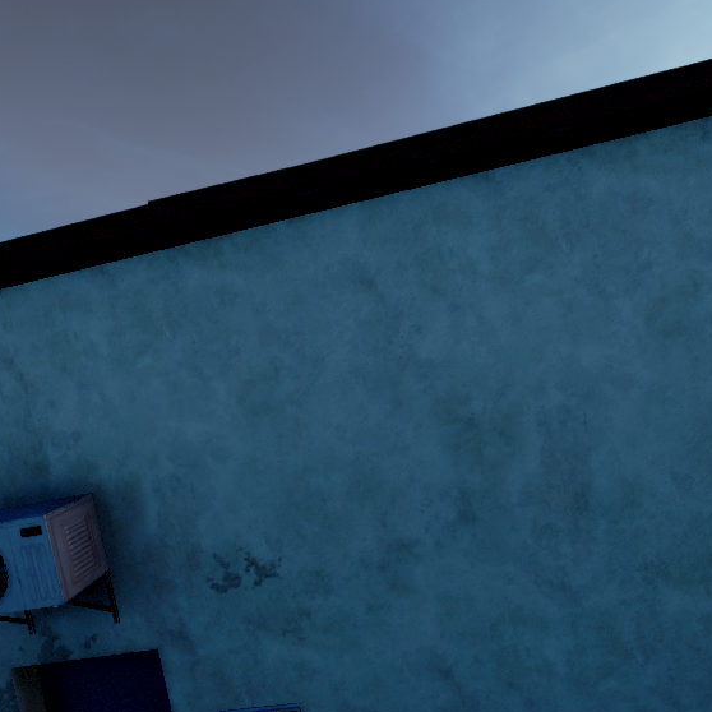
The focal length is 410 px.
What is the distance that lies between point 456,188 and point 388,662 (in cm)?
299

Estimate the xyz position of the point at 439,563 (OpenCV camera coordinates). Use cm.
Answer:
(52, 130, 250)

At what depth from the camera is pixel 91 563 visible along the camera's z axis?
256cm

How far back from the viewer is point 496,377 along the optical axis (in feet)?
8.04

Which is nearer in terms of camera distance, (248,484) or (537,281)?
(537,281)

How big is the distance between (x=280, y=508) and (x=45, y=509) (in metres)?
1.40

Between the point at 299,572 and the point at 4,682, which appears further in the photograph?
the point at 4,682

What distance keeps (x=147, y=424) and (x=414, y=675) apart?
2373 millimetres

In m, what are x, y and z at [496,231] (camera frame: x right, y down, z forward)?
(0.84, -0.73, 2.44)

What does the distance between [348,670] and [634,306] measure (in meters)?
2.87

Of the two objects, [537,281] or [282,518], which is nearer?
[537,281]

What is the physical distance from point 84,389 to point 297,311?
1.55 m

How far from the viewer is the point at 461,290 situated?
2.47 metres

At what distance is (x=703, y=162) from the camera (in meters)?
2.32

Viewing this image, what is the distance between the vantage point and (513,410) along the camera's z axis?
2.44m

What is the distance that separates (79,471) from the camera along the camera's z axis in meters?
2.76

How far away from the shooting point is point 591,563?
240 cm

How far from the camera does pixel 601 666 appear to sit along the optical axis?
2400 mm

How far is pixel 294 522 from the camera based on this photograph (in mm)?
2598

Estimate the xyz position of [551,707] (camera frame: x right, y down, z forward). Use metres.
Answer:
(1.22, 2.18, 2.44)

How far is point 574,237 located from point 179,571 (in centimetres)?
326
